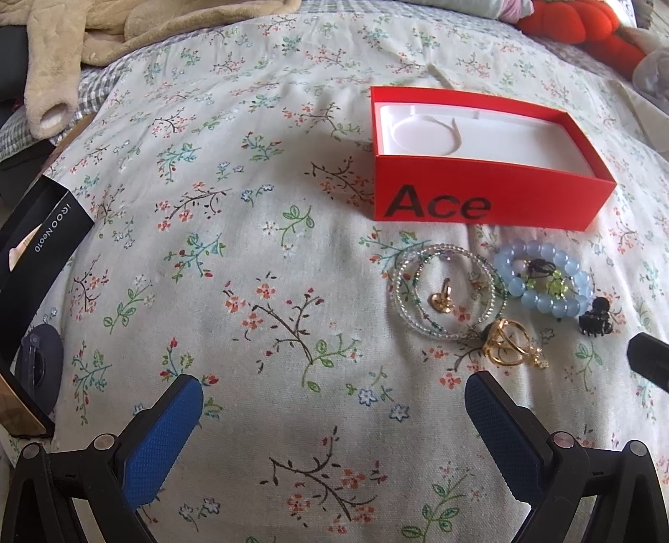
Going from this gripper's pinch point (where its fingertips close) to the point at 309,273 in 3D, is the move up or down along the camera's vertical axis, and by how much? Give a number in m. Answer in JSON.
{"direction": "up", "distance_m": 0.040}

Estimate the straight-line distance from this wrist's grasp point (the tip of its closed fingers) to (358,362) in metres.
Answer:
0.031

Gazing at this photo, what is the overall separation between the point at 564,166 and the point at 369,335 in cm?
19.5

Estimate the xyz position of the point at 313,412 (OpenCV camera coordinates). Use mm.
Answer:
(-11, 65, 143)

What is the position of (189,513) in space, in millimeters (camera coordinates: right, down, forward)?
(-75, 119, 109)

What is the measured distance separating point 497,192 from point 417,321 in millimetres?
100

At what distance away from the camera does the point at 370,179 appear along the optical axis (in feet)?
0.756

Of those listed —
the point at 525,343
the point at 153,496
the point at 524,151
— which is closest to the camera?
the point at 153,496

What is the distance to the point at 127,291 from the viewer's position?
0.178m

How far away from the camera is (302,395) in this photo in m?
0.147

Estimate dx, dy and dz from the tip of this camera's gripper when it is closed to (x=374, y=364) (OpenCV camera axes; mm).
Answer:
(21, 9, 27)

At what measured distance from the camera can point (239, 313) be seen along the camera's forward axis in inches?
6.74

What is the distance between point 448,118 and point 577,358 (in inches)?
7.84

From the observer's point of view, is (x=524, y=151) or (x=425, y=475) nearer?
(x=425, y=475)

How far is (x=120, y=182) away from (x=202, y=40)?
14.11 inches

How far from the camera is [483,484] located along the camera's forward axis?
11.5 centimetres

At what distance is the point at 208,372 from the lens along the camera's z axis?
0.152 m

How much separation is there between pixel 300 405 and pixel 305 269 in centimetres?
8.2

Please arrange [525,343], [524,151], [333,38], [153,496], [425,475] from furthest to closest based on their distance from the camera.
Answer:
[333,38] > [524,151] > [525,343] > [425,475] > [153,496]

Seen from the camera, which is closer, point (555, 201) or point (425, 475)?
point (425, 475)

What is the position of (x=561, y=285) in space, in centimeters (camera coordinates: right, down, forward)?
(15.1, 0.3, 16.4)

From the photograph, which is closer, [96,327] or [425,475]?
[425,475]

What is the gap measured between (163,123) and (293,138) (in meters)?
0.175

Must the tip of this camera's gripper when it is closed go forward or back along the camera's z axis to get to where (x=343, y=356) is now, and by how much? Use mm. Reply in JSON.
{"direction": "forward", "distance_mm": 29}

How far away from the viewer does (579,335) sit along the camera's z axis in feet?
0.484

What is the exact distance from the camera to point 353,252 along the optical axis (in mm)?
193

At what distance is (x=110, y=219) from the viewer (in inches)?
8.55
